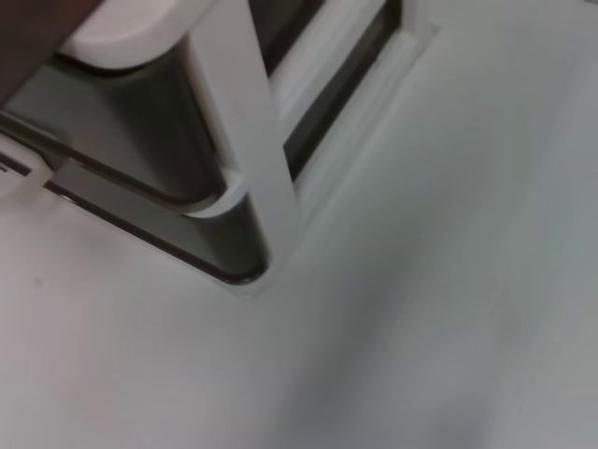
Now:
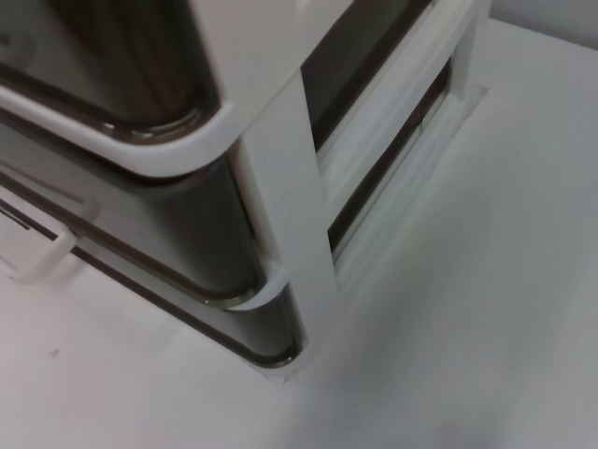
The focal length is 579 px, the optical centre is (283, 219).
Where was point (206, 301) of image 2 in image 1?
[170, 208]
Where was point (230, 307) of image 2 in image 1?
[192, 213]
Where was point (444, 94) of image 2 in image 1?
[397, 32]
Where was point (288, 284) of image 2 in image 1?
[247, 195]
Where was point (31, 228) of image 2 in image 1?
[9, 169]
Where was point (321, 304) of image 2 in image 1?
[282, 223]
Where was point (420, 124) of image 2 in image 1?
[375, 61]
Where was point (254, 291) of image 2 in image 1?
[214, 197]
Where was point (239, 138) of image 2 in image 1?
[187, 34]
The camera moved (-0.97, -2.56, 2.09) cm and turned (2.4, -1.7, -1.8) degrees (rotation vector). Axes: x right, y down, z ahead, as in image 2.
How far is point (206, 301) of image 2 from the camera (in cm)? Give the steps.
In image 1: (170, 208)
Lens distortion: small
With the camera's turn undone = (170, 208) rotated by (-2.4, 1.7, 1.8) degrees = (188, 229)
Disparity in y = 229 - 301 = -72 px
Pixels from centre = 229 - 219 = 10 px
Depth = (focal length * move down - pixels from centre * move ahead) / disparity = (579 * (-2.56) - 10 * 2.09) / (-72) = (-1482.24 - 20.9) / (-72) = -1503.14 / (-72) = 20.9 cm
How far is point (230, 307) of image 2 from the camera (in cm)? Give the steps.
In image 1: (192, 213)
Lens distortion: small
With the camera's turn undone = (192, 213) rotated by (-2.4, 1.7, 1.8) degrees = (209, 235)
Disparity in y = 235 - 307 = -72 px
Pixels from centre = 235 - 219 = 16 px
Depth = (focal length * move down - pixels from centre * move ahead) / disparity = (579 * (-2.56) - 16 * 2.09) / (-72) = (-1482.24 - 33.44) / (-72) = -1515.68 / (-72) = 21.1 cm
